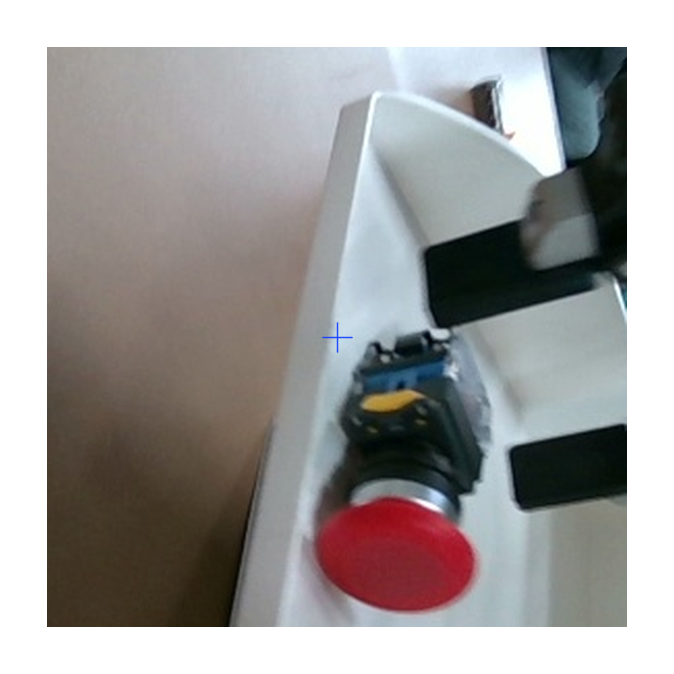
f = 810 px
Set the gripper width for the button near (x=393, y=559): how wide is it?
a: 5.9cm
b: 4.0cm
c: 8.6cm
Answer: b
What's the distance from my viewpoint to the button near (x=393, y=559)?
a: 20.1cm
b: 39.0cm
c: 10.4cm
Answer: a
